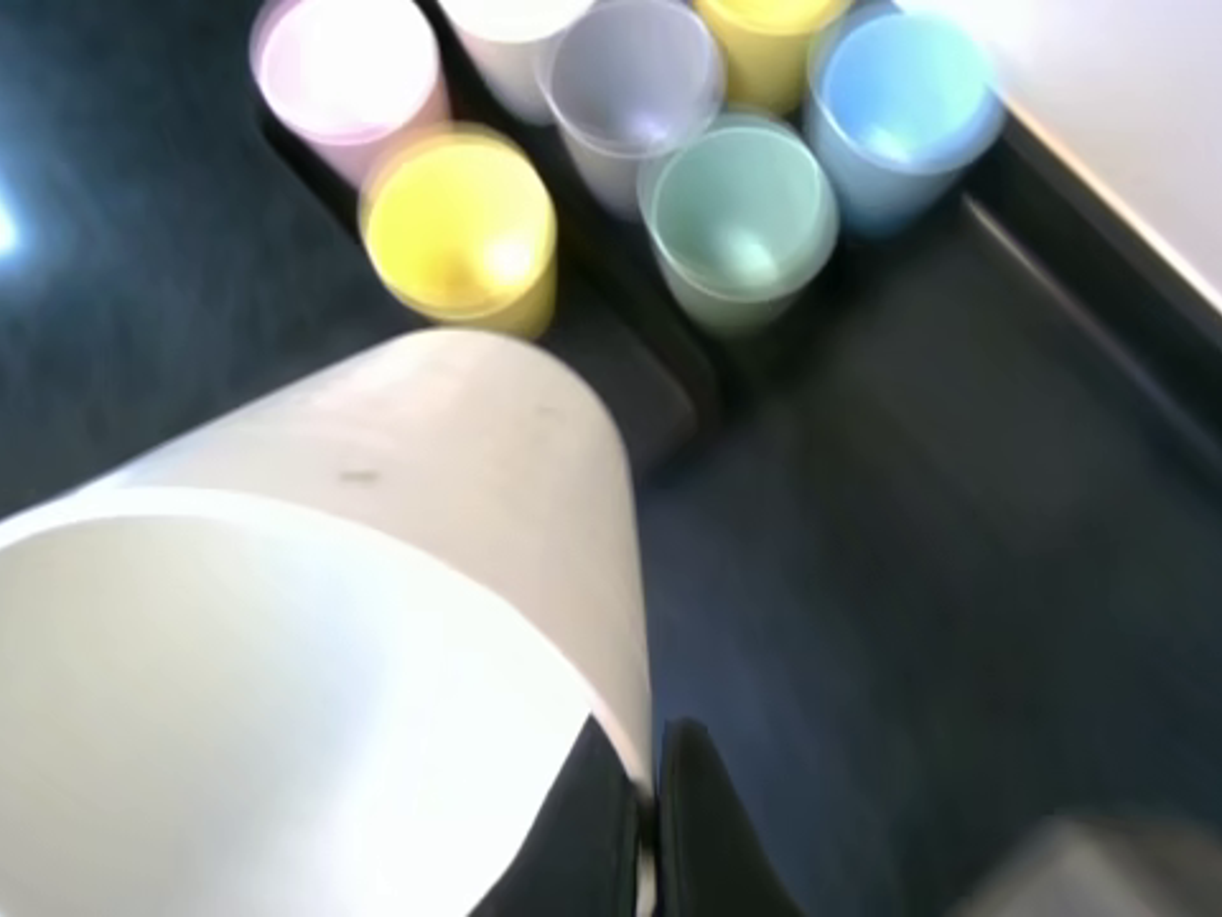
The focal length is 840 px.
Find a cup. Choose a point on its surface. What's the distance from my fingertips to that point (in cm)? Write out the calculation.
Where the fingertips would meet: at (645, 762), depth ≈ 9.7 cm
Cup: at (905, 118), depth ≈ 35.9 cm
Forward = object depth − fingertip depth = 35.9 − 9.7 = 26.2 cm
Right of the fingertips ≈ 11.3 cm
Down from the fingertips ≈ -18.5 cm
Total distance = √(forward² + right² + down²) = √(26.2² + 11.3² + (-18.5)²) = 34.0 cm
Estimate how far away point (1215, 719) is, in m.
0.384
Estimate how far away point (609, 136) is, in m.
0.385
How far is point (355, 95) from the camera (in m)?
0.355
